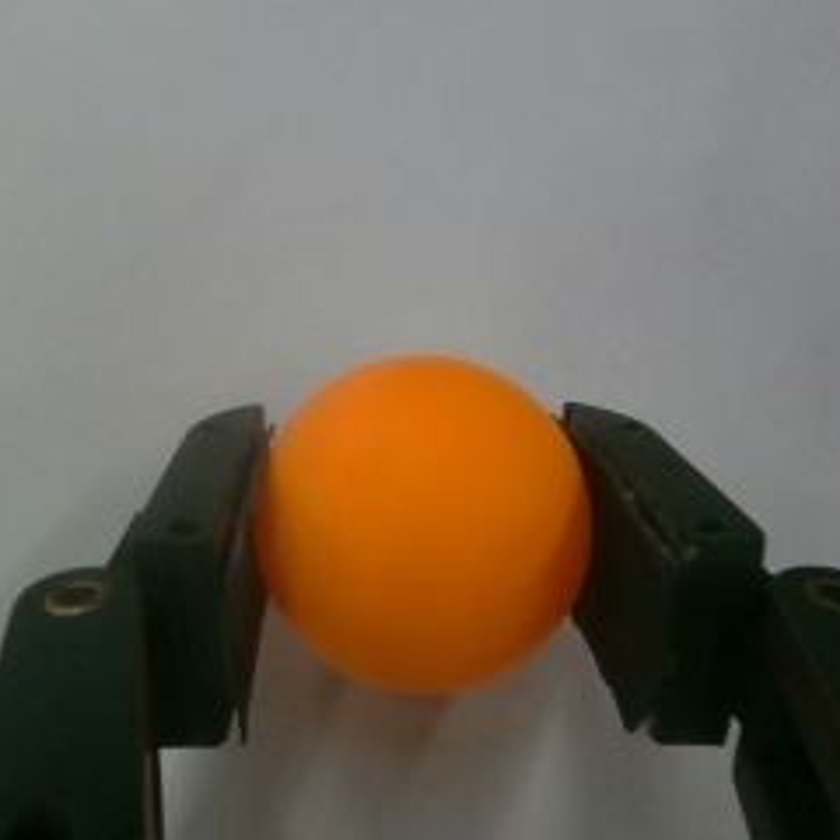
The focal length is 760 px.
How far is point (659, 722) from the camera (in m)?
0.069
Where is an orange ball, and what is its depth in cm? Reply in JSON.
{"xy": [425, 509], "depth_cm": 6.8}
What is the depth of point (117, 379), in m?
0.138
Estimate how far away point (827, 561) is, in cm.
12.8
